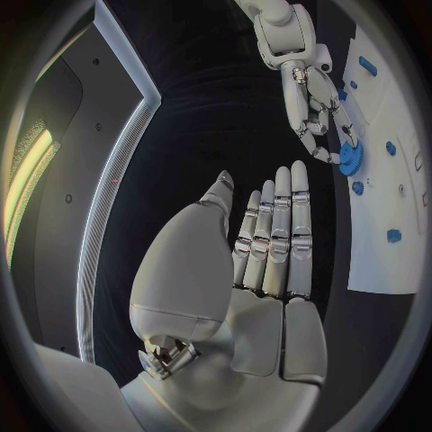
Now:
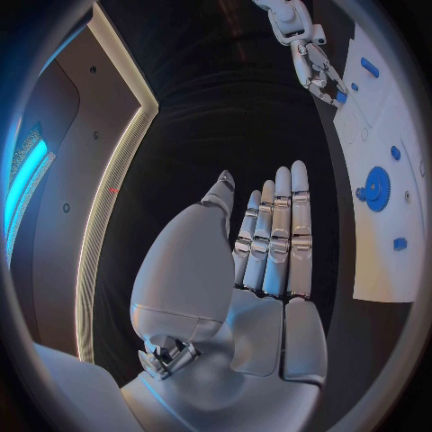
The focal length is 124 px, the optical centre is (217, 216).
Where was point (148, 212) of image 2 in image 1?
[149, 203]
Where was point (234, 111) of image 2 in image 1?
[236, 105]
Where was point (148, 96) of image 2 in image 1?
[151, 88]
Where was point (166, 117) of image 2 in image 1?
[169, 109]
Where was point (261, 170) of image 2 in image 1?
[261, 165]
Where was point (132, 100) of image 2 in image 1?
[135, 92]
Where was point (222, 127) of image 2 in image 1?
[224, 121]
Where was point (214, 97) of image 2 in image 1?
[217, 91]
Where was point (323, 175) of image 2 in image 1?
[323, 173]
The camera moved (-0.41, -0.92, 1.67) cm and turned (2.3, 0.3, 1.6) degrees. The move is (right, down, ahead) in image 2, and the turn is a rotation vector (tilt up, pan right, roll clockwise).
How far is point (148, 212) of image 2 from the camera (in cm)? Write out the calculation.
Match in image 1: (149, 203)
Lens distortion: too large to triangulate
Depth by eye ~ 86.8 cm
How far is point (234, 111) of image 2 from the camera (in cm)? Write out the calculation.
Match in image 1: (236, 105)
Lens distortion: too large to triangulate
Depth by eye ~ 87.6 cm
